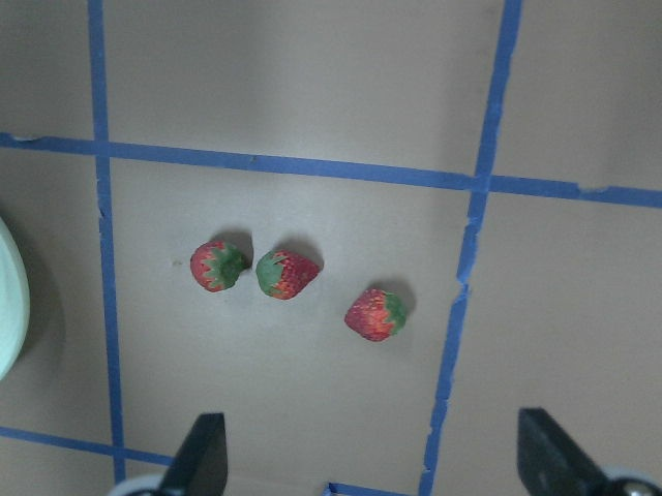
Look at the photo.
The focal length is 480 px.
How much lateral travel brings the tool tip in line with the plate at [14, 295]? Estimate: 232mm to the left.
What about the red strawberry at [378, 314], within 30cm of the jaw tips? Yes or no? Yes
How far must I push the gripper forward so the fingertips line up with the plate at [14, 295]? 168mm ahead.
